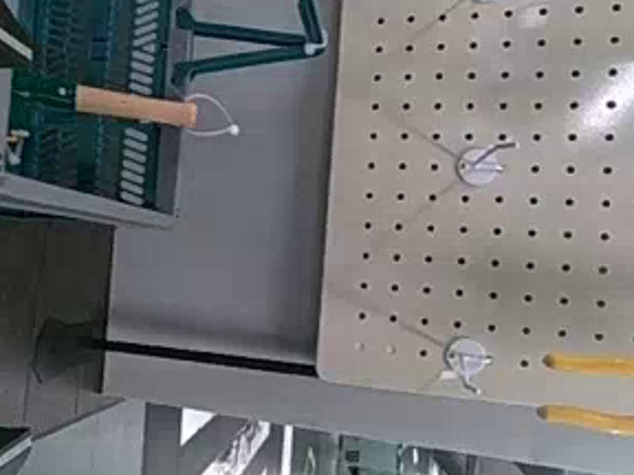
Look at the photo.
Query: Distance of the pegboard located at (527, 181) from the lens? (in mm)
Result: 447 millimeters.
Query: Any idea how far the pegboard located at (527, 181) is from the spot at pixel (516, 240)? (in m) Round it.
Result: 0.05 meters.
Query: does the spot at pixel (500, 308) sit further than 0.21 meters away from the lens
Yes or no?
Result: Yes.
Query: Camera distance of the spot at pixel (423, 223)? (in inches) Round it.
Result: 18 inches.
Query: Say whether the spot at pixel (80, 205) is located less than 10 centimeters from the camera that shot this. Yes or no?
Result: No.
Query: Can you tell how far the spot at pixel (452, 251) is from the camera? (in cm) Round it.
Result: 45 centimeters.
